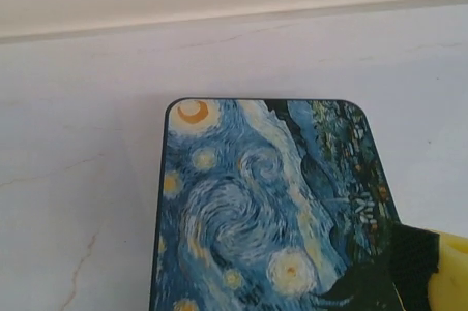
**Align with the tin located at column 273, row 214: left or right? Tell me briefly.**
Right.

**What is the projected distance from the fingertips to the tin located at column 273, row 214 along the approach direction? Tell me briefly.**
4.0 in.

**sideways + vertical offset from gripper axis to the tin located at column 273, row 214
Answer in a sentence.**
It's 1.9 in right and 3.1 in down in the gripper's frame.

